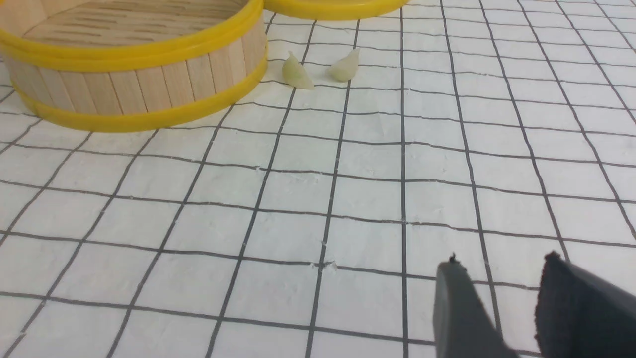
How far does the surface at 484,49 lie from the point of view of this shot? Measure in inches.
18.0

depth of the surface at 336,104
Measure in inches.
15.1

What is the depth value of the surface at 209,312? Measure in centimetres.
23.9

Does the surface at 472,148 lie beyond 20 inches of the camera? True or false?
false

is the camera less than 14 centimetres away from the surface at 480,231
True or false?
false

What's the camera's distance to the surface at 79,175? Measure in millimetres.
317

